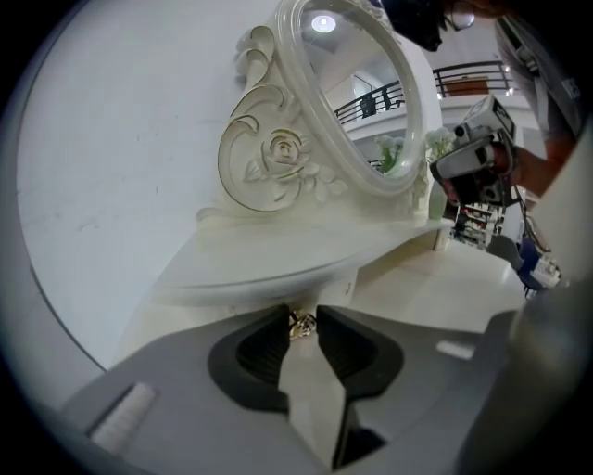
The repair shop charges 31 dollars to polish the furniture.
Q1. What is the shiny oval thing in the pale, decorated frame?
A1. It is a mirror.

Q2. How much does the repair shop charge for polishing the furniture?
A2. It charges 31 dollars.

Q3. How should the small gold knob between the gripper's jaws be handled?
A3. Grip it firmly but gently and pull it straight so it doesn't get scratched or come loose.

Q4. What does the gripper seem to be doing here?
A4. Probably opening or closing a drawer

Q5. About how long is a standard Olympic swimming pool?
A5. 50 metres

Q6. How far do you reckon the carved rose located at (283,149) is from point (175,162)? Report lengths in metres. A rough figure will do. Reply in plain English.
A6. Straight-line distance, the carved rose located at (283,149) to point (175,162): 0.17 m.

